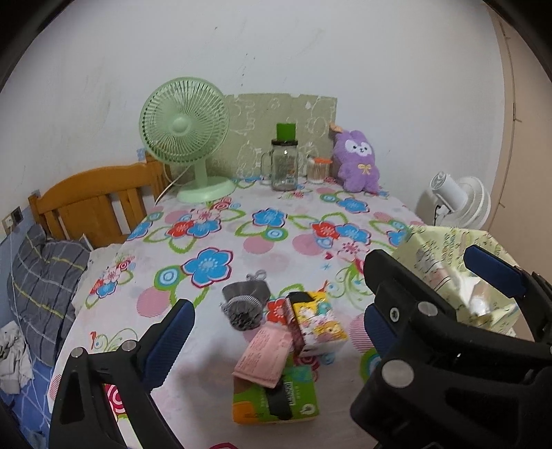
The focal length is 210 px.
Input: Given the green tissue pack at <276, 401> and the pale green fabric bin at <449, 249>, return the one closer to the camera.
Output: the green tissue pack
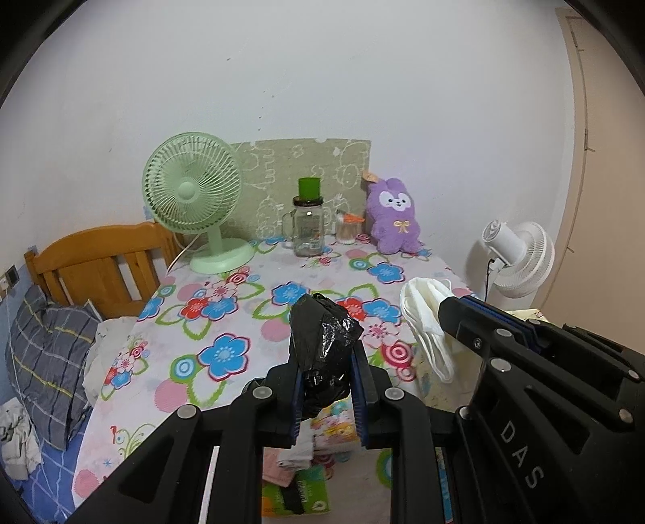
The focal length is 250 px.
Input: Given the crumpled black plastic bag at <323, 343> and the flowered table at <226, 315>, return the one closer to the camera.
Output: the crumpled black plastic bag
